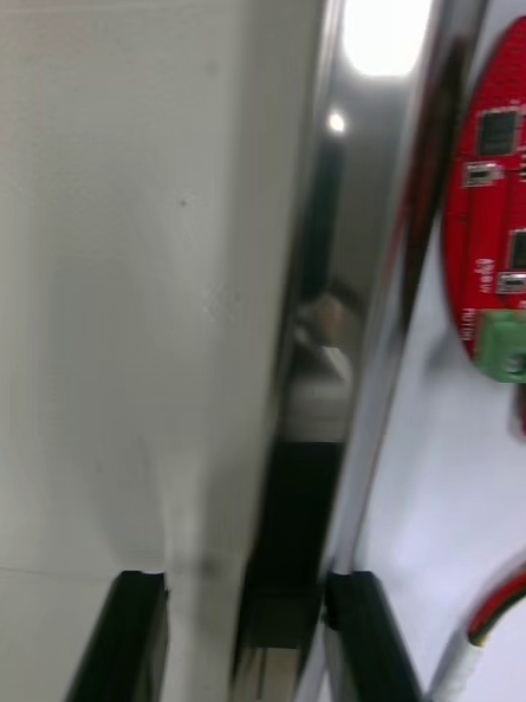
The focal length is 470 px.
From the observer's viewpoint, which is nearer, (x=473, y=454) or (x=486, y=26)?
(x=486, y=26)

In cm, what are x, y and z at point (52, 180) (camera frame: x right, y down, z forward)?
(-3.7, -3.0, 8.0)

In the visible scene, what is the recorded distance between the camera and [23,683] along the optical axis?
126 millimetres

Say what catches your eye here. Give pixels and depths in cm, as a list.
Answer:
- circuit board (506, 206): 7.8 cm

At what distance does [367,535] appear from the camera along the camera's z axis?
4.04 inches

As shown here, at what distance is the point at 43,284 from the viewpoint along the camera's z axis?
0.087 metres

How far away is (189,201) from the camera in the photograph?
8.2 centimetres

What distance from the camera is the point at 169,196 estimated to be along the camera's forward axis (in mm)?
81

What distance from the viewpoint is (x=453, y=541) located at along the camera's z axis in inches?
4.03

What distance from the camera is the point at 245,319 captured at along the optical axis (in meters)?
0.089

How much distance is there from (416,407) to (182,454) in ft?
0.161

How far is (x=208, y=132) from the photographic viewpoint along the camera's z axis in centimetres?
7.8

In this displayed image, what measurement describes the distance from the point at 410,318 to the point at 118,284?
54 mm

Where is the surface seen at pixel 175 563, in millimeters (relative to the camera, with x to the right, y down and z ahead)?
(-21, 50, 109)

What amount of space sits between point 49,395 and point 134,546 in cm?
4.1

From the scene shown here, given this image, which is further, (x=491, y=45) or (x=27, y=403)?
(x=27, y=403)

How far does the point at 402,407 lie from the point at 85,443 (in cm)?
6.6
